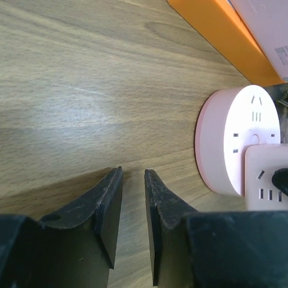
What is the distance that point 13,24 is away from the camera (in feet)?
0.37

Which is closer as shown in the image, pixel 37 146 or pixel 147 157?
pixel 37 146

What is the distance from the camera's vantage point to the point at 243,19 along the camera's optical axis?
0.18 metres

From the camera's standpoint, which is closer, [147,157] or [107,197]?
[107,197]

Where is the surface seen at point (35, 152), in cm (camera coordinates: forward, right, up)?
(12.1, -5.6, -0.4)

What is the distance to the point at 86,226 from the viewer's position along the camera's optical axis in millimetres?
70

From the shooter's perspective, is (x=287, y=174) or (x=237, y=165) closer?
(x=287, y=174)

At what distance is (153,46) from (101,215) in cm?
12.7

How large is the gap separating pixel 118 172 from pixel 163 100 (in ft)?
0.23

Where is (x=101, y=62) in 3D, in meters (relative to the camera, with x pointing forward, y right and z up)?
(0.143, -0.026, 0.050)

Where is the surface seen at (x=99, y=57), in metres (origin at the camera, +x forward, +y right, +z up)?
(0.142, -0.027, 0.052)

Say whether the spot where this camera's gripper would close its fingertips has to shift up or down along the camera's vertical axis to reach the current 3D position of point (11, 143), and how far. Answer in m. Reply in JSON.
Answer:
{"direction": "up", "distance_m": 0.019}

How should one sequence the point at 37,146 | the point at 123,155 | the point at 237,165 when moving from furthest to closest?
the point at 237,165
the point at 123,155
the point at 37,146

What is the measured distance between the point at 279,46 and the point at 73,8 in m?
0.16

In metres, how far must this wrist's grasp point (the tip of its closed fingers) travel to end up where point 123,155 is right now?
0.01

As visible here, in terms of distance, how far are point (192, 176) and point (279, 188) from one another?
64mm

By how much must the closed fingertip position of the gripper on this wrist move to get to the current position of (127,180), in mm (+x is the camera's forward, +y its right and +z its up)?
(8, -4, -6)

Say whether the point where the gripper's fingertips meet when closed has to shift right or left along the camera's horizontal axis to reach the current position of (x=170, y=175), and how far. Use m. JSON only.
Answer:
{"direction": "right", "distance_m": 0.028}

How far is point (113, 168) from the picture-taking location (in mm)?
150

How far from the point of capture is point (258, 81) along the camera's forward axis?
0.25 metres

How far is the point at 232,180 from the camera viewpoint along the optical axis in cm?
18.3

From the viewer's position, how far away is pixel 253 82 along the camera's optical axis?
0.25m

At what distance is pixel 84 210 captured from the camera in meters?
0.08

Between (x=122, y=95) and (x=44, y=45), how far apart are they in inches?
2.09

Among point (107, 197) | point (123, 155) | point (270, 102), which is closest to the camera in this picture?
point (107, 197)

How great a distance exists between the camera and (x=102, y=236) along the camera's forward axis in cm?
9.2

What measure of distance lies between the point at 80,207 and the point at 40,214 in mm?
51
